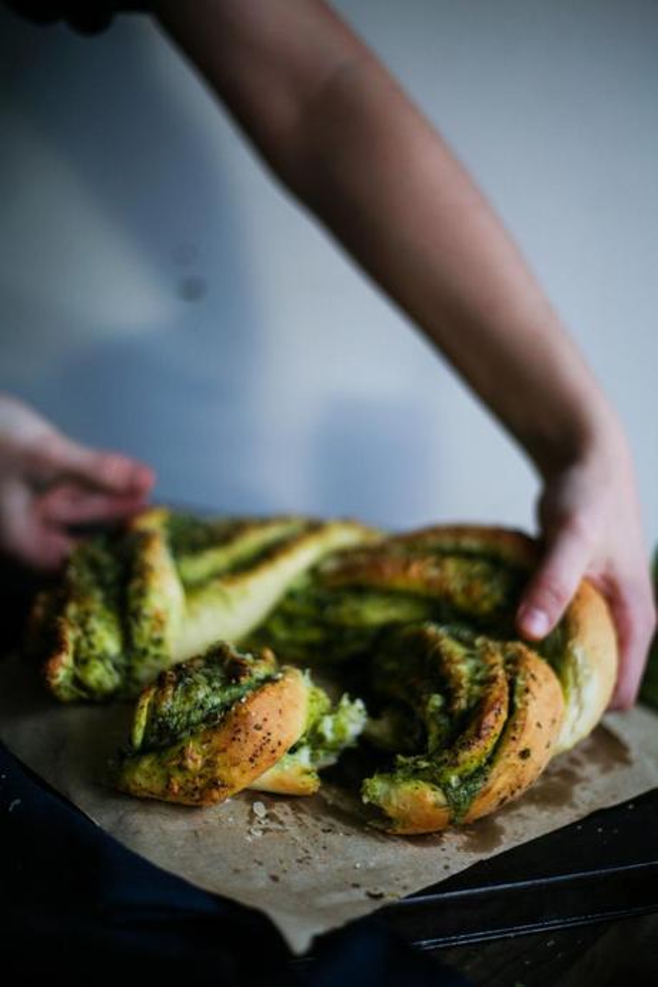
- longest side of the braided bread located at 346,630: 280 mm
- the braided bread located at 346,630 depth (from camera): 757 mm
